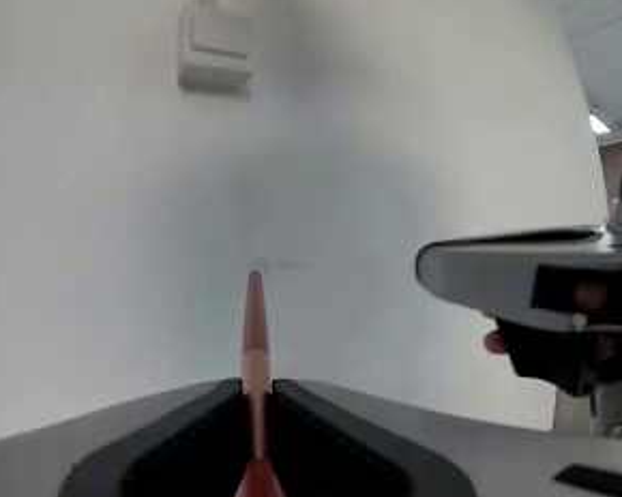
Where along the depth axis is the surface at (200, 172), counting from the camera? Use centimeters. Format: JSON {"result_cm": 34.0}
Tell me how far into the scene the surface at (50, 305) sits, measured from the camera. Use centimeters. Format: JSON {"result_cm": 25.6}
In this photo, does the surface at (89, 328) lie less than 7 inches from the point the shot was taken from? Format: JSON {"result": false}
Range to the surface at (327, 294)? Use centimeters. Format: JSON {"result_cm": 42.8}
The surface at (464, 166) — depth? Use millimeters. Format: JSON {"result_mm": 610}
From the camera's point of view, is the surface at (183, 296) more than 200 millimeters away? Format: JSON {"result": true}
